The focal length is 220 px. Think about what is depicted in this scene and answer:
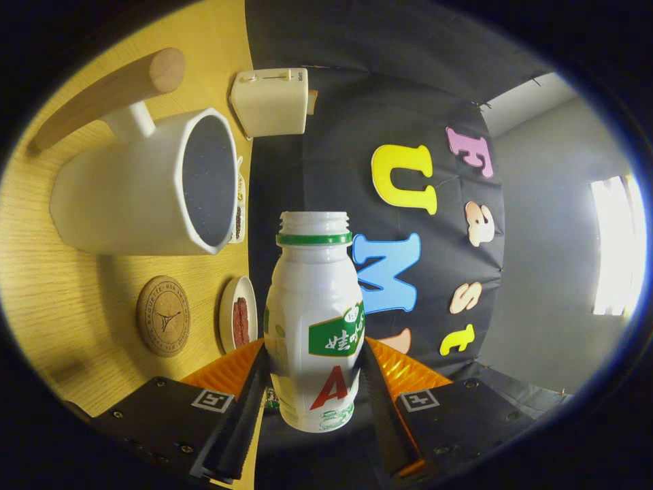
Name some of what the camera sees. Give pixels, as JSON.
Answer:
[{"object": "wooden table", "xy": [55, 299]}]

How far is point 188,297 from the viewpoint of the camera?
249 millimetres

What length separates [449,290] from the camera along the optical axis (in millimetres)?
976

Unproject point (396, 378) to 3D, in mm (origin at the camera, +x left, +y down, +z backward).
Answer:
(-34, 72, -84)

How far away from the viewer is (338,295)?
100 mm

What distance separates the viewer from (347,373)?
0.340 feet

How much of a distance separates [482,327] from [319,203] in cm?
128.9

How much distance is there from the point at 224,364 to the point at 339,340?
6.4 cm

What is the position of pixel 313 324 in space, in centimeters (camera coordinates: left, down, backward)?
(0.6, 4.2, -9.6)

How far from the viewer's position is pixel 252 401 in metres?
0.074

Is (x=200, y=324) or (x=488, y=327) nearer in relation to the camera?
(x=200, y=324)

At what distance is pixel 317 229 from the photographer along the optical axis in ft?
0.330

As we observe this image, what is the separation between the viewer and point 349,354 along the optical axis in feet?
0.336

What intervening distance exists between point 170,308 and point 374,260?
2.592ft

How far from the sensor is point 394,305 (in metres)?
0.919

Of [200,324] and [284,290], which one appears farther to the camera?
[200,324]

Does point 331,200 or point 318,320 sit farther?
point 331,200

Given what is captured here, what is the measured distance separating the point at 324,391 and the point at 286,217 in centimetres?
11.2
